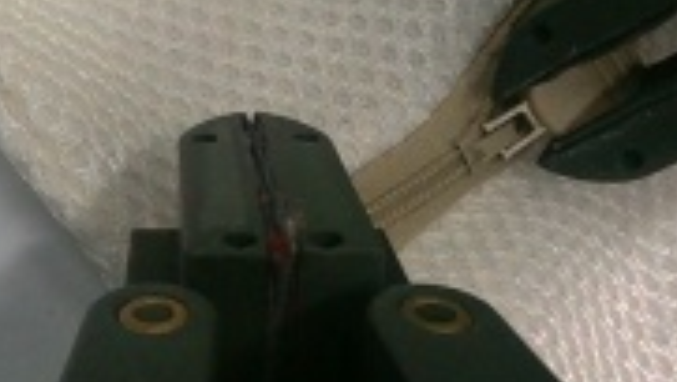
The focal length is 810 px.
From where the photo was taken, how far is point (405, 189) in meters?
0.12

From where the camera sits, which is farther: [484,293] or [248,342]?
[484,293]

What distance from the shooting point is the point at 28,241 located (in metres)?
0.10

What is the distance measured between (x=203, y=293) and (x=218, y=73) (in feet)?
0.17

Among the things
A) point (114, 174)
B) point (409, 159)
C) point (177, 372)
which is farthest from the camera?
point (409, 159)

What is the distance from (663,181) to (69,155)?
0.313 ft

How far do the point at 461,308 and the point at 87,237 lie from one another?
0.168 feet

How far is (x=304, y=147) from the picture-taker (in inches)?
3.66

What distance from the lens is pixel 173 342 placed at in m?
0.06

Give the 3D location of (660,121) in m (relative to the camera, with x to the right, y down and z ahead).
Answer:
(0.044, -0.010, 0.125)

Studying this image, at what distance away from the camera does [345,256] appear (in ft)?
0.25

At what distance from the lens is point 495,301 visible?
0.369 feet

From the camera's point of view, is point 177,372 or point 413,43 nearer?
point 177,372

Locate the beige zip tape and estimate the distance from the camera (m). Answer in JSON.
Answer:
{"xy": [428, 170], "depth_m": 0.126}

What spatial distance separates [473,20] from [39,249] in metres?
0.07

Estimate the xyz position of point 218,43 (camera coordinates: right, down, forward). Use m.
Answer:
(-0.018, -0.022, 0.121)

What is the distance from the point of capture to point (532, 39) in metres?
0.13

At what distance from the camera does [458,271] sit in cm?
11.2
